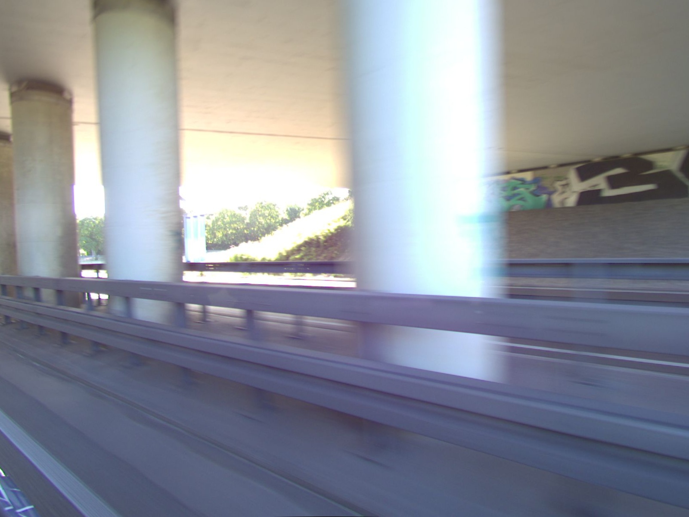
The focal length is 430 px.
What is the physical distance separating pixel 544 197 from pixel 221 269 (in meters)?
22.3

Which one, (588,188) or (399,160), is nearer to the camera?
(399,160)

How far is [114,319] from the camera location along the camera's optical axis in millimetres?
9396

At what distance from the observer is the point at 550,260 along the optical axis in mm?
20534

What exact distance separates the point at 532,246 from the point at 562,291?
21552 millimetres

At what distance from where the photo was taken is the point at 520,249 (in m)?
22.2

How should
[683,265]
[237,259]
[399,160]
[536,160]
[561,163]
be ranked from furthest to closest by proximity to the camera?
1. [561,163]
2. [536,160]
3. [237,259]
4. [683,265]
5. [399,160]

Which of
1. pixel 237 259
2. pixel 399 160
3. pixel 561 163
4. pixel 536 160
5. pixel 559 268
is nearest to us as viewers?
pixel 399 160

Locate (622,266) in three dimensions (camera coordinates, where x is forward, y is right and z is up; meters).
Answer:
(4.18, 2.64, -0.07)

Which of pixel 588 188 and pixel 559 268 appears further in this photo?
pixel 588 188

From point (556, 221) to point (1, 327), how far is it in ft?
76.7

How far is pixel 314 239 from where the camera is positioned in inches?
1284

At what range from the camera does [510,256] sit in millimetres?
21980

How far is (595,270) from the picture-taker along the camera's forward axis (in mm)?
4103

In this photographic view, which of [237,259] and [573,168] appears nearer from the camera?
[237,259]

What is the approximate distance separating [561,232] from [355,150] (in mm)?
21314

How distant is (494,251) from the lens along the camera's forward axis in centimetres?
2298

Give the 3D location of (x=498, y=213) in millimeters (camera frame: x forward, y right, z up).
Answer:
(25785, 9108, 2577)

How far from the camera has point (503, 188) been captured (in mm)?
26651

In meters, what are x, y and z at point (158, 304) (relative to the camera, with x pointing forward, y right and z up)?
(6.67, -2.93, -0.70)

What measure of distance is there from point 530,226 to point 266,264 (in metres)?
19.8

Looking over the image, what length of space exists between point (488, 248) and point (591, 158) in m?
7.75

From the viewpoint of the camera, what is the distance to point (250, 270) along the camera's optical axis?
24.7 ft
